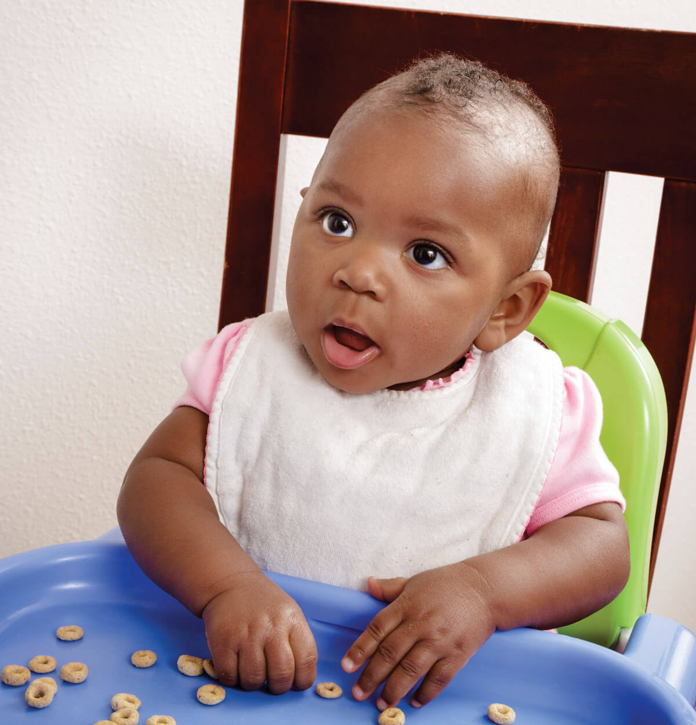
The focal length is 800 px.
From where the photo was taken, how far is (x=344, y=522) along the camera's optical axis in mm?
650

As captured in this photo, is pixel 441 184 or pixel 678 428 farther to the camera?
pixel 678 428

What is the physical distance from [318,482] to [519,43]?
0.50 m

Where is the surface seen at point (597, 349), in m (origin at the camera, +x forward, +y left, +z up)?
(0.79, -0.25, 0.01)

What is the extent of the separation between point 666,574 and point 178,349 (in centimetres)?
83

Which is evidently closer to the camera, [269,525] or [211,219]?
[269,525]

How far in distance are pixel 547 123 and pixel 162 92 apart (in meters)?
0.60

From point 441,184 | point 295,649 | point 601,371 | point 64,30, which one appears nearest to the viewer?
point 295,649

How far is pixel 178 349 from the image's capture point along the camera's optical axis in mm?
1193

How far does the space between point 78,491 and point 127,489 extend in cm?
67

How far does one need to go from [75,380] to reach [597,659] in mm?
890

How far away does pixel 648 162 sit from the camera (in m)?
0.83

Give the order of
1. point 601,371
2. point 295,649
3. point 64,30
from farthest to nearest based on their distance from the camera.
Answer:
point 64,30 > point 601,371 > point 295,649

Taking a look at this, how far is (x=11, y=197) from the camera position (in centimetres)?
110

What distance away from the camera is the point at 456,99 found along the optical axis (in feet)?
2.01

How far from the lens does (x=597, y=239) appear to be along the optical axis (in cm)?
87

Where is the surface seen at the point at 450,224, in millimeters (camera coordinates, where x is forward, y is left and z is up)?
(593, -76, 102)

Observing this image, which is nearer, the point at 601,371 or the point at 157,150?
the point at 601,371

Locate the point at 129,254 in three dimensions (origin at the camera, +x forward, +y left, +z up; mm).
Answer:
(1142, 311, 153)

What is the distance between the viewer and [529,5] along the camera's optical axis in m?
1.05

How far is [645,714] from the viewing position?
1.63 ft

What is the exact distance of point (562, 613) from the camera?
590mm

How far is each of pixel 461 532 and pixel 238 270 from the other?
15.9 inches
